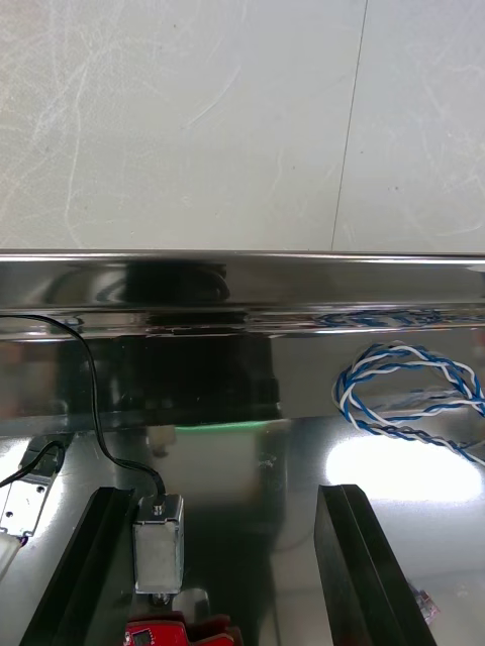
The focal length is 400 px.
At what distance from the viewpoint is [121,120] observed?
0.102 m

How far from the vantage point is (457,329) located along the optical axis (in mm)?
135

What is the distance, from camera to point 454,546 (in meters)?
0.164

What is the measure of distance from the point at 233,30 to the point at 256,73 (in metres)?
0.011

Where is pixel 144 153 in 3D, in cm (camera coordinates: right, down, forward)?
(-2.3, -4.2, 10.5)

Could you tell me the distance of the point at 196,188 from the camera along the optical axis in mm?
109

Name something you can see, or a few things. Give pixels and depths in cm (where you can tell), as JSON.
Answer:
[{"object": "thin black cable", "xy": [94, 385]}, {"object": "tray", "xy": [244, 273], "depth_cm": 8.5}]

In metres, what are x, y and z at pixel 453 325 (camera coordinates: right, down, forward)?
(0.075, 0.004, 0.134)

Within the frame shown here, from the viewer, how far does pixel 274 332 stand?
123 mm

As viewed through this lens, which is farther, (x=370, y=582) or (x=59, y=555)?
(x=59, y=555)

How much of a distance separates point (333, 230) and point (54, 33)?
0.289ft

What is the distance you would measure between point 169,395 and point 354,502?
6.0 centimetres

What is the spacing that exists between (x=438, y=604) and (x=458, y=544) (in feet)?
0.105

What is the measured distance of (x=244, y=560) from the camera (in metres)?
0.146

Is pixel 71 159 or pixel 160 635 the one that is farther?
pixel 160 635

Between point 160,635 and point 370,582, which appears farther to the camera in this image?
point 160,635

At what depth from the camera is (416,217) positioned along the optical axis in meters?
0.122

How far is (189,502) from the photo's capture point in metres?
0.134
